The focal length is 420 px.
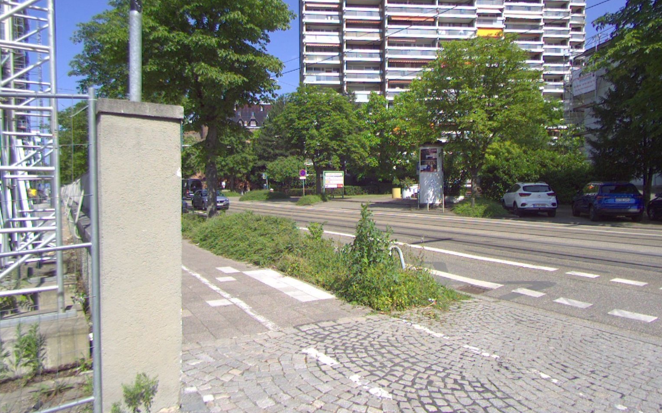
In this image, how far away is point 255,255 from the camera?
8.61m

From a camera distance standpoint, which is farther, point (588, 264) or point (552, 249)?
point (552, 249)

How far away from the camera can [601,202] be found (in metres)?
17.3

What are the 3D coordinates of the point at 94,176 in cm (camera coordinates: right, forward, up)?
(-140, 249, 17)

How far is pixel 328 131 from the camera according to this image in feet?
122

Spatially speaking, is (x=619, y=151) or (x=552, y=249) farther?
(x=619, y=151)

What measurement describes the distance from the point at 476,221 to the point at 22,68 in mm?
14940

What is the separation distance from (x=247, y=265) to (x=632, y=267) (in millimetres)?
7028

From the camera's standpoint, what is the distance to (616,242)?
34.8 feet

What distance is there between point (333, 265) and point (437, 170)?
2119cm

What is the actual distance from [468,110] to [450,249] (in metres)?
14.9

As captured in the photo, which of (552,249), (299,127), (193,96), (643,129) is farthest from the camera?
(299,127)

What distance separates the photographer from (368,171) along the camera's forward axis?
51383mm

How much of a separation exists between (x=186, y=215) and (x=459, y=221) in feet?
33.3

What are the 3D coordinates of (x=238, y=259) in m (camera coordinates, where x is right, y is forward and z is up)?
(-1.89, 8.62, -1.04)

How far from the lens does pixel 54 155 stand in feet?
12.1

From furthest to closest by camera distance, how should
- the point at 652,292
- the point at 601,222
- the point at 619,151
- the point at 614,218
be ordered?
the point at 619,151 > the point at 614,218 > the point at 601,222 > the point at 652,292

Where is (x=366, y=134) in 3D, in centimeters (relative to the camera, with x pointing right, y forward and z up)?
(414, 4897, 803)

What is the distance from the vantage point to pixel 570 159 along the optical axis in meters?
27.7

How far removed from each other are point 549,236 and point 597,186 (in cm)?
762

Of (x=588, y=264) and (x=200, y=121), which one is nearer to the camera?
(x=588, y=264)

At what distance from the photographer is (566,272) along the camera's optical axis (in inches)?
301

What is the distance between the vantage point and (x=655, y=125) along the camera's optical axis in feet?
60.5
